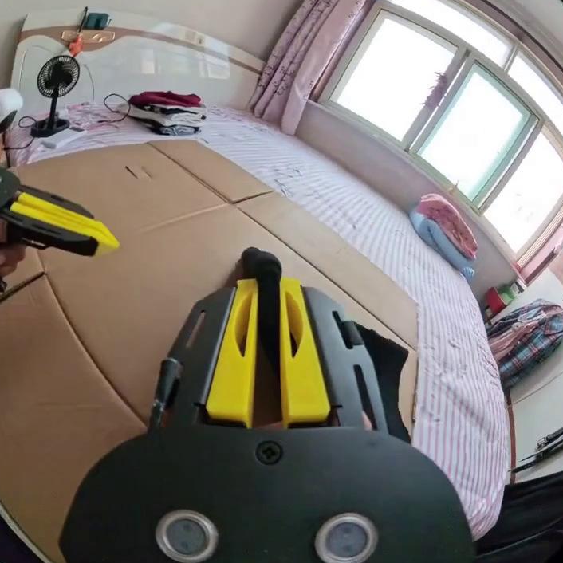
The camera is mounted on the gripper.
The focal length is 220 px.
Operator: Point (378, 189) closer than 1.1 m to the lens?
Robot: no
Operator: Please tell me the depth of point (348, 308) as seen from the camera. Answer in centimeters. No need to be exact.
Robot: 54 cm
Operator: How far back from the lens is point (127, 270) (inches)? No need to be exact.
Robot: 13 in
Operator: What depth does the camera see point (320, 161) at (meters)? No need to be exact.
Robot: 1.65 m
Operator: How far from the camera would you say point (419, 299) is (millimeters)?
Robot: 820 mm
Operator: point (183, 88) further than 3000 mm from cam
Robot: no
